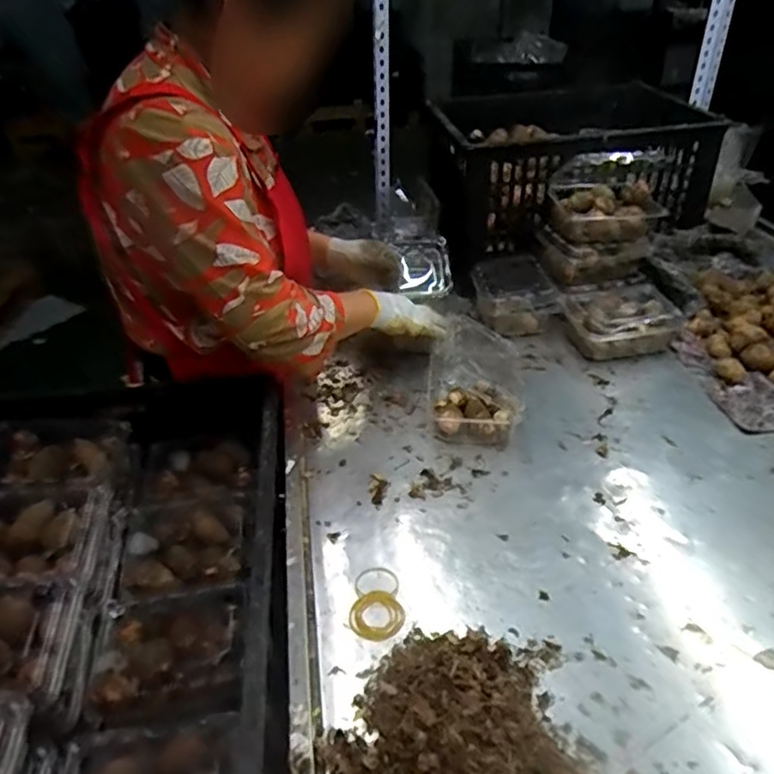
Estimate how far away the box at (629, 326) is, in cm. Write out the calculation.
Opposite edges: (565, 330), (682, 314)
Physical size ≈ 19.9 cm
Size in pixels = √((682 - 565)² + (330 - 314)²) = 118 px
Focal length ≈ 620 px
Depth = focal length × physical size / size in pixels = 620 × 19.9 / 118 = 104.6 cm
